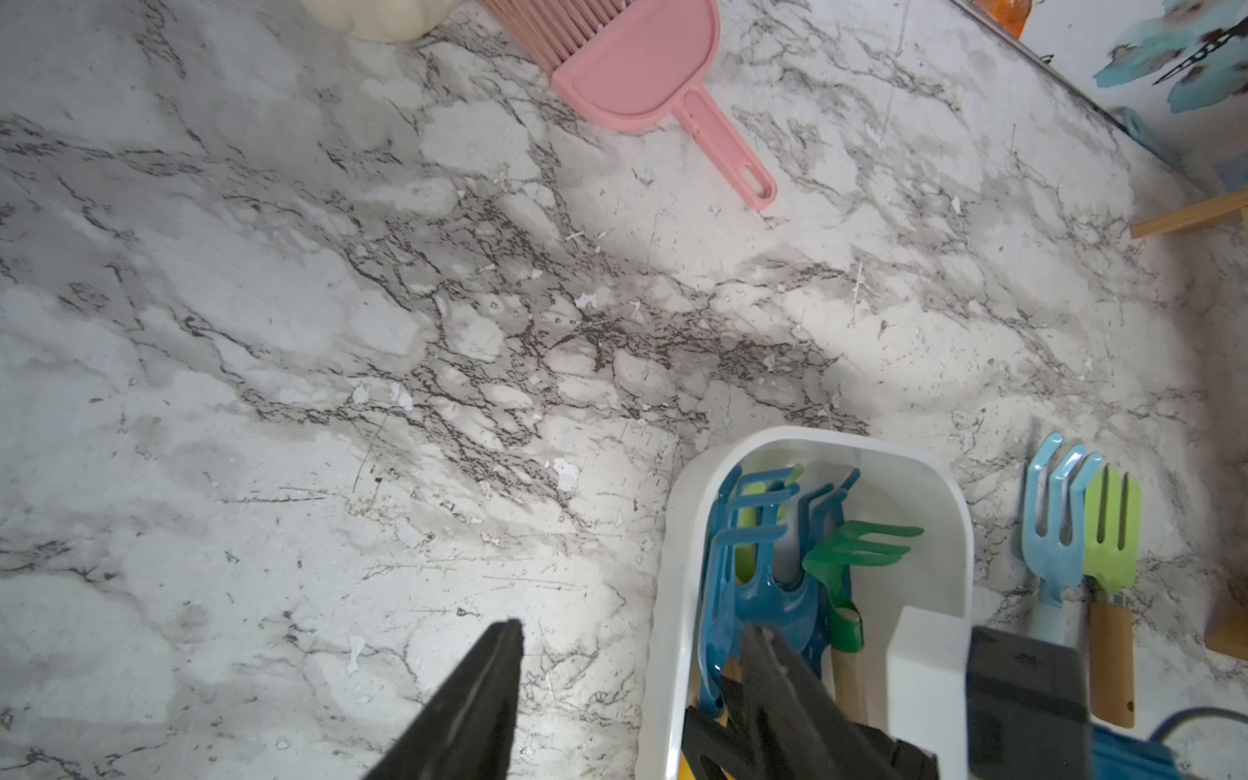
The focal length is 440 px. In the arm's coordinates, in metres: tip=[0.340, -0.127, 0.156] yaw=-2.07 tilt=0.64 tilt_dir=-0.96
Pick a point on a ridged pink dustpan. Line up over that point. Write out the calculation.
Ridged pink dustpan: pixel (636, 73)
Where the gripper would land: (543, 526)
Gap right in the picture ≈ 0.046 m
Gap up in the picture ≈ 0.238 m
Picture right, in the arm's axes = (cos(yaw), sin(yaw)) = (cos(-2.07), sin(-2.07)) = (-0.479, -0.878)
Picture up, in the arm's axes = (-sin(yaw), cos(yaw)) = (0.878, -0.479)
Move = gap right × picture right + gap up × picture up = 0.046 × (-0.479, -0.878) + 0.238 × (0.878, -0.479) = (0.187, -0.154) m
New position = tip + move = (0.340, -0.127) + (0.187, -0.154) = (0.527, -0.281) m
Length of the move = √(0.187² + (-0.154)²) = 0.242 m
Already lined up (within 0.02 m)? 0.242 ≥ 0.02, so no
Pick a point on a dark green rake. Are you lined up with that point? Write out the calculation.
Dark green rake: pixel (858, 546)
Where the gripper would land: (543, 526)
Gap right in the picture ≈ 0.163 m
Gap up in the picture ≈ -0.011 m
Picture right, in the arm's axes = (cos(yaw), sin(yaw)) = (cos(-2.07), sin(-2.07)) = (-0.479, -0.878)
Picture up, in the arm's axes = (-sin(yaw), cos(yaw)) = (0.878, -0.479)
Move = gap right × picture right + gap up × picture up = 0.163 × (-0.479, -0.878) + (-0.011) × (0.878, -0.479) = (-0.088, -0.138) m
New position = tip + move = (0.340, -0.127) + (-0.088, -0.138) = (0.252, -0.265) m
Length of the move = √((-0.088)² + (-0.138)²) = 0.164 m
Lined up (within 0.02 m)? 0.164 ≥ 0.02, so no
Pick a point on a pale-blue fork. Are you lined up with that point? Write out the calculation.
Pale-blue fork: pixel (1053, 513)
Where the gripper would land: (543, 526)
Gap right in the picture ≈ 0.391 m
Gap up in the picture ≈ -0.010 m (measured in the arm's xy plane; from this camera angle, the point appears above the landing spot)
Picture right, in the arm's axes = (cos(yaw), sin(yaw)) = (cos(-2.07), sin(-2.07)) = (-0.479, -0.878)
Picture up, in the arm's axes = (-sin(yaw), cos(yaw)) = (0.878, -0.479)
Move = gap right × picture right + gap up × picture up = 0.391 × (-0.479, -0.878) + (-0.010) × (0.878, -0.479) = (-0.196, -0.339) m
New position = tip + move = (0.340, -0.127) + (-0.196, -0.339) = (0.144, -0.466) m
Length of the move = √((-0.196)² + (-0.339)²) = 0.392 m
Lined up (within 0.02 m)? 0.392 ≥ 0.02, so no
